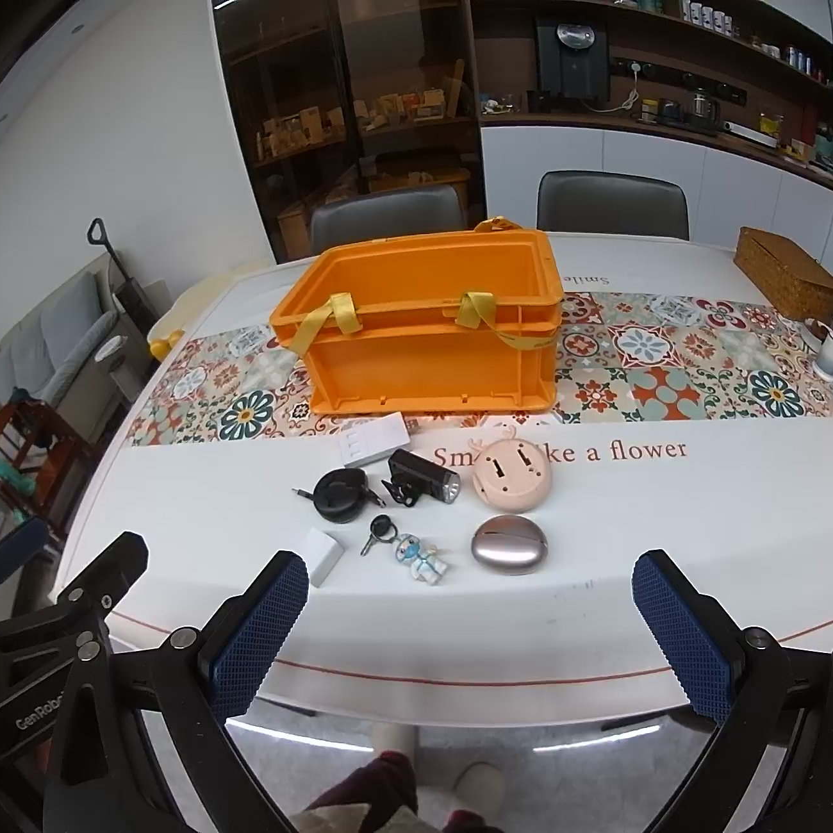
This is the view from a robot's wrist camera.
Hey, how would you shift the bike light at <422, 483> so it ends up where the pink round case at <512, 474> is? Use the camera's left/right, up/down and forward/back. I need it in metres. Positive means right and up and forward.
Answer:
(+0.082, +0.010, -0.016)
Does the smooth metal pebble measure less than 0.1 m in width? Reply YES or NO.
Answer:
YES.
